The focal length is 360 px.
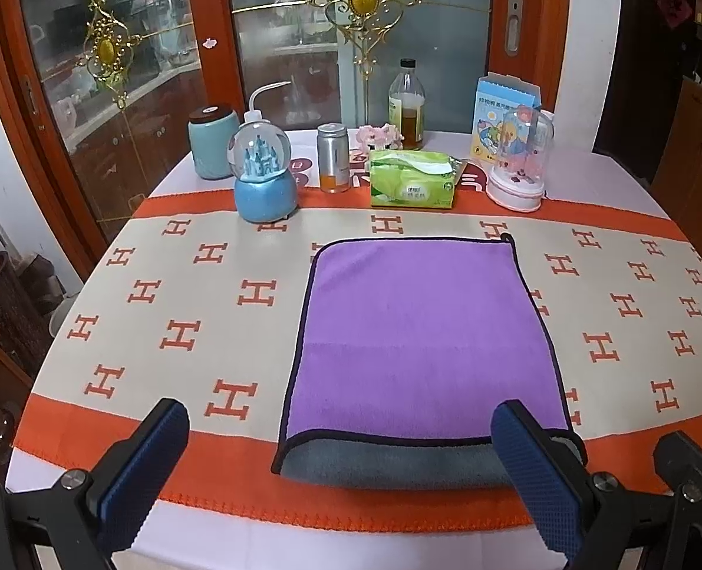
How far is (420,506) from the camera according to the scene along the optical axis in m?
0.268

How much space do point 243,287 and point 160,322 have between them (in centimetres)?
12.0

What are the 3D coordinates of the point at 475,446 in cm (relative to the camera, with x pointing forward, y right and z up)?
(29.7, 11.6, -14.8)

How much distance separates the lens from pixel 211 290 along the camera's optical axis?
45.8 centimetres

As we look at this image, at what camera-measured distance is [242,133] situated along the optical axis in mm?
477

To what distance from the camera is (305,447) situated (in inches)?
11.50

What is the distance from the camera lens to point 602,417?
311 millimetres

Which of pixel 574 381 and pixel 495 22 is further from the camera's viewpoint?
pixel 495 22

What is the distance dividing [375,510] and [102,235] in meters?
1.385

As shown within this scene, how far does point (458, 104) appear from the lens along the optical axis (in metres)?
0.829

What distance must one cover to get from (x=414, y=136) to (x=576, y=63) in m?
0.511

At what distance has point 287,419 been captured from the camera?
32.9 cm

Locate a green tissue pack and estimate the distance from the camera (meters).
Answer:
(412, 187), 0.545 meters

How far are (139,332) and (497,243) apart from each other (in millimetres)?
508

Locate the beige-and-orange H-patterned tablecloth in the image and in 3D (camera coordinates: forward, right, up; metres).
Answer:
(197, 314), at (0.429, -0.193, -0.036)

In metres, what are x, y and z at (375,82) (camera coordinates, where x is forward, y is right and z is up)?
(0.799, 0.065, 0.504)

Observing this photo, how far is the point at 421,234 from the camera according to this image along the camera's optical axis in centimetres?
53.2

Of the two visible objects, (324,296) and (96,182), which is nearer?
(324,296)

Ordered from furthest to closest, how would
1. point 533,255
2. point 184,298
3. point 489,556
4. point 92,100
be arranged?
point 92,100 → point 533,255 → point 184,298 → point 489,556

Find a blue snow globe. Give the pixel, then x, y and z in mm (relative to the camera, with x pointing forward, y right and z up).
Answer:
[265, 178], at (514, -126, 159)
